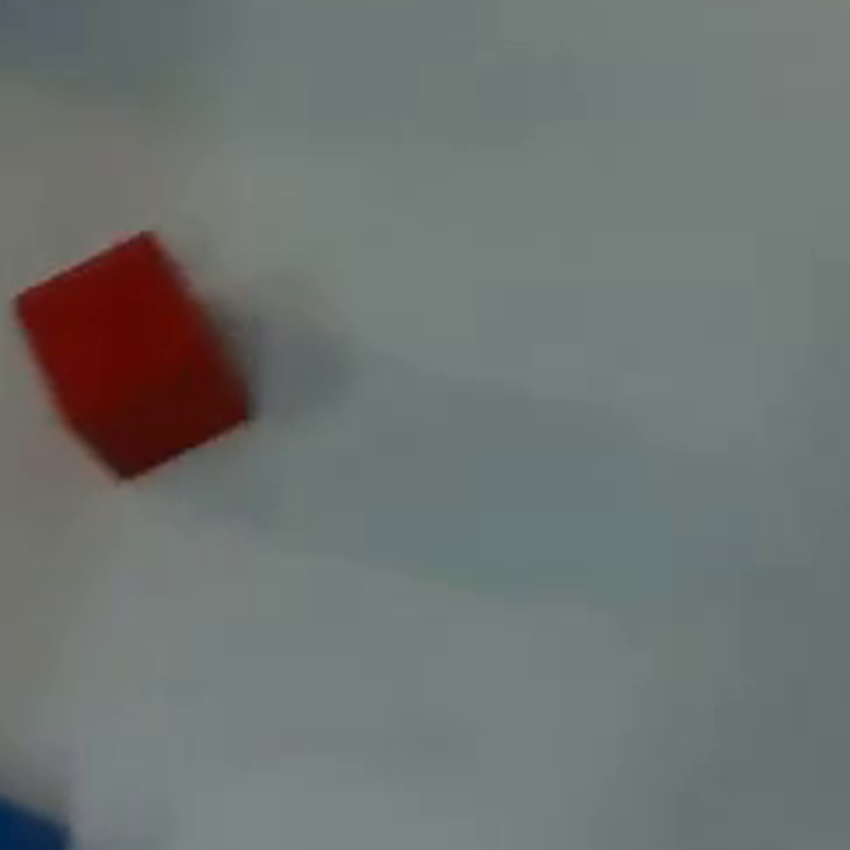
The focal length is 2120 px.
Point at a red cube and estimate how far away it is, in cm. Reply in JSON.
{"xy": [138, 369], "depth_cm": 37.8}
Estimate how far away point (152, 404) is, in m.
0.38
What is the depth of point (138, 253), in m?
0.38
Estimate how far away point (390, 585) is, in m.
0.39
